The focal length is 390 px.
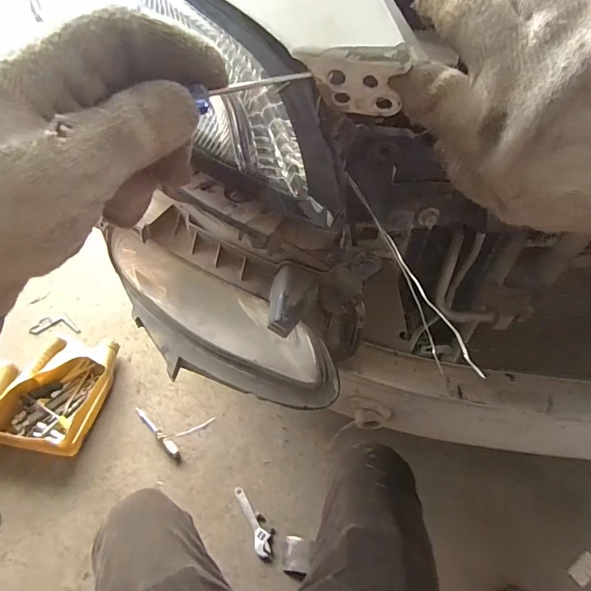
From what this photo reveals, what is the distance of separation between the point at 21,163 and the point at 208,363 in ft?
0.883

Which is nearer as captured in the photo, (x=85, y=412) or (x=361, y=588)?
(x=361, y=588)

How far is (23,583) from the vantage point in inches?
30.99

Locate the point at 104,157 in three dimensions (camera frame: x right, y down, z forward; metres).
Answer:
(-0.072, -0.052, 0.146)

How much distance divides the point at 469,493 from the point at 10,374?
1131mm

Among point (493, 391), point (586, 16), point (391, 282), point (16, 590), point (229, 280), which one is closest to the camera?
point (586, 16)

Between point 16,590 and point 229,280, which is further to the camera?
point 16,590

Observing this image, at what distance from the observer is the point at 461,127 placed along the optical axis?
0.179 m

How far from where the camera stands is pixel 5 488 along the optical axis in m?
0.896

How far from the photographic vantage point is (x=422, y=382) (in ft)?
1.229

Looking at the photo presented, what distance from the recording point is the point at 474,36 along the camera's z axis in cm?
16.8

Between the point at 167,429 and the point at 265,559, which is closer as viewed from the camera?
the point at 265,559

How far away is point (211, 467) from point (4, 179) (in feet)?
2.991

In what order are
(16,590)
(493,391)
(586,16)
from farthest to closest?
(16,590) > (493,391) > (586,16)

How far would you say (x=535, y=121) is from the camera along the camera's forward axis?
6.21 inches

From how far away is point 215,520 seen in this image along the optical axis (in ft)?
2.778

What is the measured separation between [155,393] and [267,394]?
2.566ft

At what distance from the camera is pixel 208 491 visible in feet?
2.918

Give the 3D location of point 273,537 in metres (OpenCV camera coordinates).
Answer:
(-0.046, 0.512, 0.823)

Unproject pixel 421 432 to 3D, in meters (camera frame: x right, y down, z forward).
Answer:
(0.137, 0.149, 0.422)

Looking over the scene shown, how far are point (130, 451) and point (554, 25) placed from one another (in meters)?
1.056

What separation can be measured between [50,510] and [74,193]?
1.005m

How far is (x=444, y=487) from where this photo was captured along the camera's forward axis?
2.964ft
